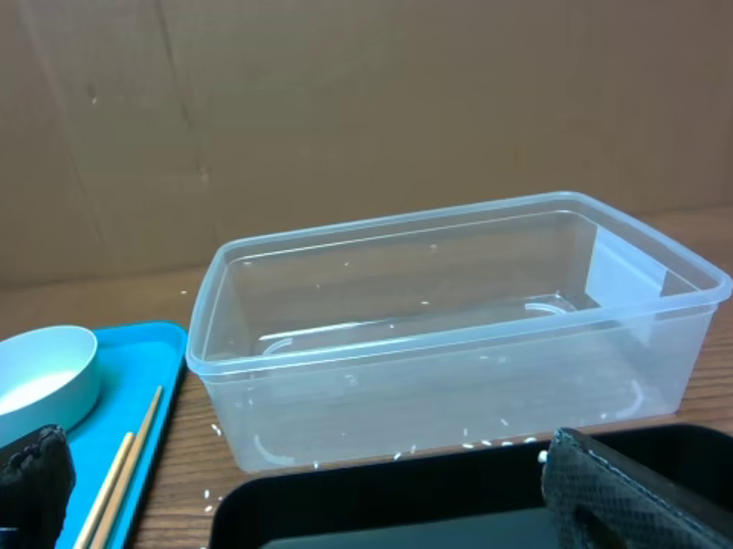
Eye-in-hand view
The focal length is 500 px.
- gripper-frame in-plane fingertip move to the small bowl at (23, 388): left 25.8 cm and down 21.0 cm
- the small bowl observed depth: 44.7 cm
